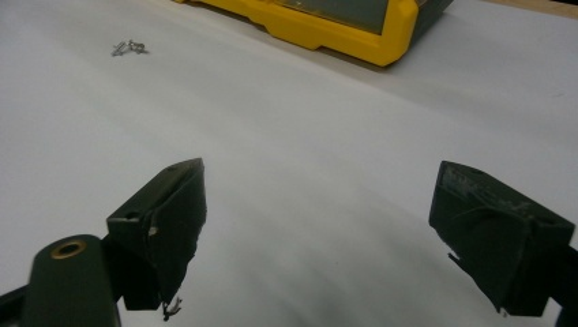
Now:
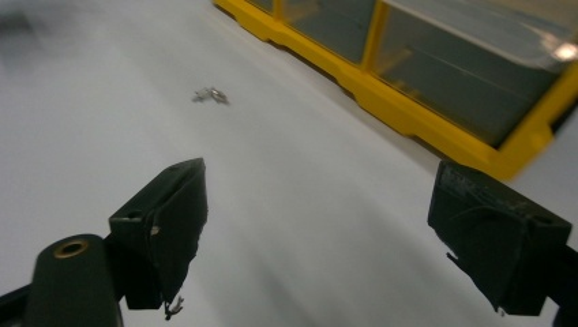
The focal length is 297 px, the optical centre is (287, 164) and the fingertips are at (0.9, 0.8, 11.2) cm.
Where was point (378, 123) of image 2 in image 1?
[290, 46]
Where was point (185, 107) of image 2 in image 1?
[108, 65]
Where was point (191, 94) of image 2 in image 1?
[110, 49]
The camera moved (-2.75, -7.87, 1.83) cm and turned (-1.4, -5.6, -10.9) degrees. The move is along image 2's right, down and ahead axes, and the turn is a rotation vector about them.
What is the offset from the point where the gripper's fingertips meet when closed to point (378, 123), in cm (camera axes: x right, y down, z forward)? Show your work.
Match in image 1: (290, 46)
Lens distortion: small
Corrected for the turn = (290, 46) rotated by (1.4, 5.6, 10.9) degrees = (343, 42)
Shift in y = 42 − 123 = -81 px
Pixels from centre = 42 − 164 = -122 px
Depth = (focal length × move down − pixels from centre × move ahead) ÷ shift = (297 × (-7.87) − (-122) × 1.83) ÷ (-81) = (-2337.39 − (-223.26)) ÷ (-81) = -2114.13 ÷ (-81) = 26.1 cm
Right of the camera = (x − centre x) × depth ÷ focal length = (378 − 287) × 26.1 ÷ 297 = 8.0 cm
Down from the camera = (y − centre y) × depth ÷ focal length = (123 − 164) × 26.1 ÷ 297 = -3.6 cm
Offset = (right, down, depth) − fingertips = (8.0, -3.6, 26.1) − (0.9, 0.8, 11.2) = (7.1, -4.4, 14.9) cm
Between the fingers? no
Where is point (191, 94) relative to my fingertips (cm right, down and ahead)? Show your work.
Match in image 1: (110, 49)
Lens distortion: small
Corrected for the turn = (110, 49) rotated by (1.4, 5.6, 10.9) degrees = (170, 19)
Shift in y = 19 − 94 = -75 px
Pixels from centre = 19 − 164 = -145 px
Depth = (focal length × move down − pixels from centre × move ahead) ÷ shift = (297 × (-7.87) − (-145) × 1.83) ÷ (-75) = (-2337.39 − (-265.35)) ÷ (-75) = -2072.04 ÷ (-75) = 27.6 cm
Right of the camera = (x − centre x) × depth ÷ focal length = (191 − 287) × 27.6 ÷ 297 = -8.9 cm
Down from the camera = (y − centre y) × depth ÷ focal length = (94 − 164) × 27.6 ÷ 297 = -6.5 cm
Offset = (right, down, depth) − fingertips = (-8.9, -6.5, 27.6) − (0.9, 0.8, 11.2) = (-9.8, -7.3, 16.4) cm
Between the fingers? no
